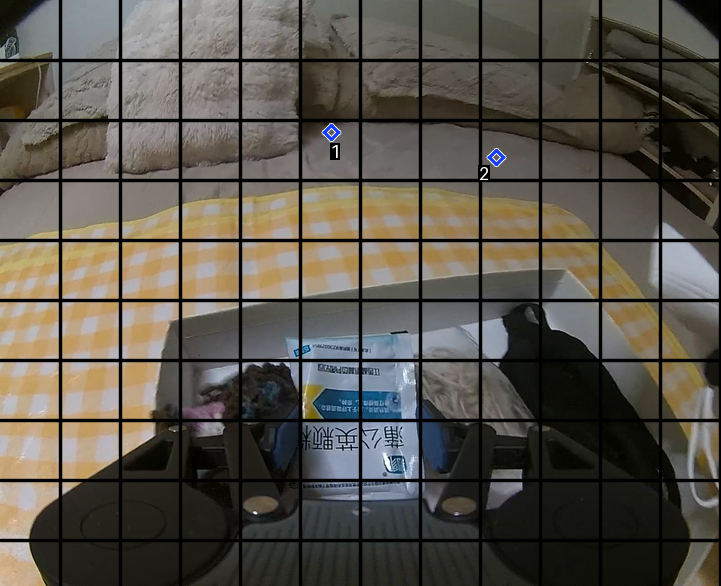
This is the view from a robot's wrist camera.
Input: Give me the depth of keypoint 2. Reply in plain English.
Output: Keypoint 2 lies at roughly 0.57 m from the camera.
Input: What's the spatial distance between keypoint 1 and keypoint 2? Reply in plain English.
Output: Straight-line distance, keypoint 1 to keypoint 2: 0.33 m.
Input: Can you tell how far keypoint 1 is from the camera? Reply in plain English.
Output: The estimated depth of keypoint 1 from the camera is 0.56 m.
